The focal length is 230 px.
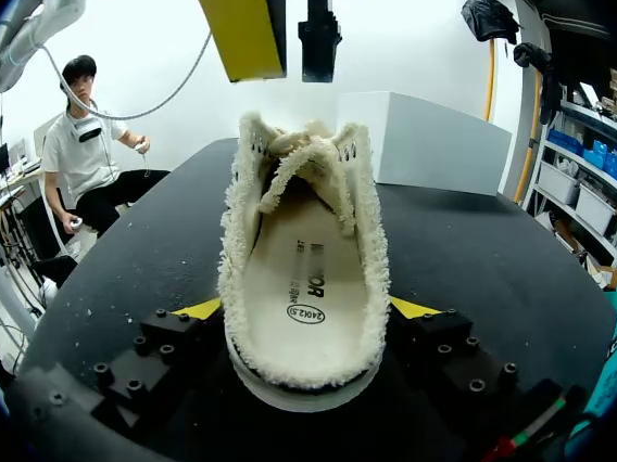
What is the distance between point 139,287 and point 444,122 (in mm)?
419

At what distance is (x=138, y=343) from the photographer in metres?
0.06

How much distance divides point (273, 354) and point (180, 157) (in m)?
1.54

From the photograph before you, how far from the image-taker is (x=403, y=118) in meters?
0.28

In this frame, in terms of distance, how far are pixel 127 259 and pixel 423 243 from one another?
10.66 inches

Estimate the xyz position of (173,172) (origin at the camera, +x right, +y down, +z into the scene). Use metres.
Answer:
(-0.239, -0.100, 0.344)

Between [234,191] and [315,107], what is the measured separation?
1.32 meters

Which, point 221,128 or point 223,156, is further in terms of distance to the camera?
point 221,128

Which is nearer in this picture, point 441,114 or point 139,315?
point 139,315

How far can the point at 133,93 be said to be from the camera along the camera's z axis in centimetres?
94.9

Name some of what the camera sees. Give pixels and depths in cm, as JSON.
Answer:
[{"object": "shoe", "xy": [306, 286], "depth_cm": 11.2}]

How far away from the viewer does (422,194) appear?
309 mm

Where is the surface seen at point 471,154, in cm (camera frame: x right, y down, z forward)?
(28.4, -12.9, 30.5)

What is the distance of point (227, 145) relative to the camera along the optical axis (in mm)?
525

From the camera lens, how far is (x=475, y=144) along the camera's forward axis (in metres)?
0.29

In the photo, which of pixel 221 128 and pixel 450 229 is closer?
pixel 450 229

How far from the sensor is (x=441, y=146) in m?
0.30

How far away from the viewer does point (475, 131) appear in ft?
0.92
